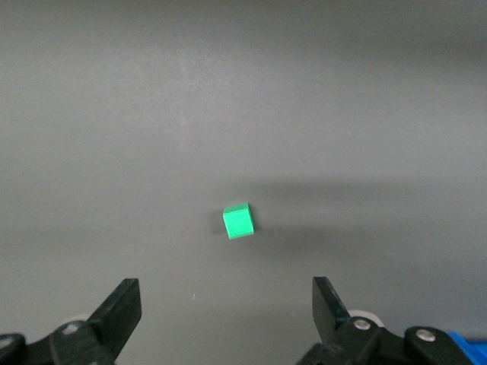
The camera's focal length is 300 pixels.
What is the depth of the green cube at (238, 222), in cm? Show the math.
True span ≈ 4.2 cm
Edges: (234, 206), (242, 235)
Apparent span = √((242 − 234)² + (235 − 206)²) = 30 px
Depth = focal length × true span ÷ apparent span = 300 × 4.2 ÷ 30 = 42.0 cm
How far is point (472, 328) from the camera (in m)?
0.455
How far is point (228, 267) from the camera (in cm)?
44.2
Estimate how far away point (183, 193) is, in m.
0.424
